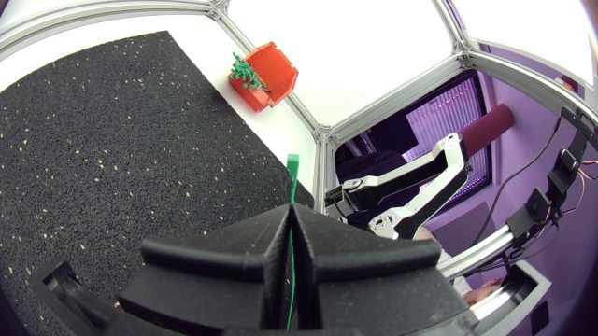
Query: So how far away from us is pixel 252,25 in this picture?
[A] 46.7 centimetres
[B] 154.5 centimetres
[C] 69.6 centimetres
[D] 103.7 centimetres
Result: [C] 69.6 centimetres
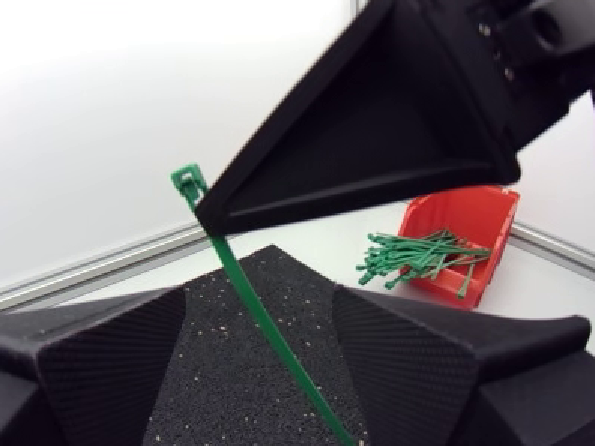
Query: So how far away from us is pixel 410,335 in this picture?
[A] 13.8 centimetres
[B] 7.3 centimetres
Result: [B] 7.3 centimetres
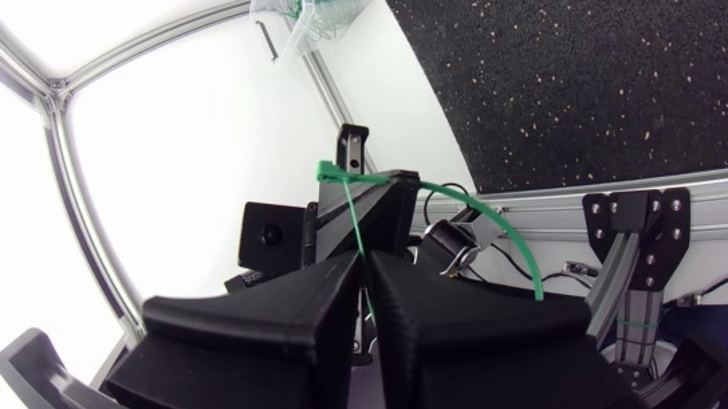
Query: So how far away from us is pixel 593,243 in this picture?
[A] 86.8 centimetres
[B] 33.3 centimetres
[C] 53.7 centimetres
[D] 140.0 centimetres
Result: [B] 33.3 centimetres
